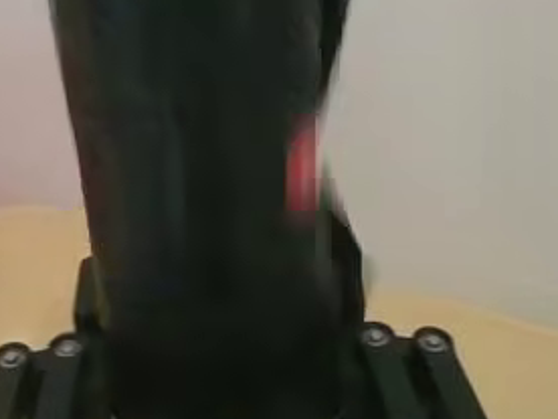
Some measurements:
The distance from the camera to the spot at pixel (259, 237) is 0.131 m.
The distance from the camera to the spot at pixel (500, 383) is 0.360 m.
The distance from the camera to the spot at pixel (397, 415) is 0.144 m.
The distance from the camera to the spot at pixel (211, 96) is 0.115 m.
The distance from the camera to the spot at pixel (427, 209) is 0.387 m.
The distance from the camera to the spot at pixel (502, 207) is 0.378 m.
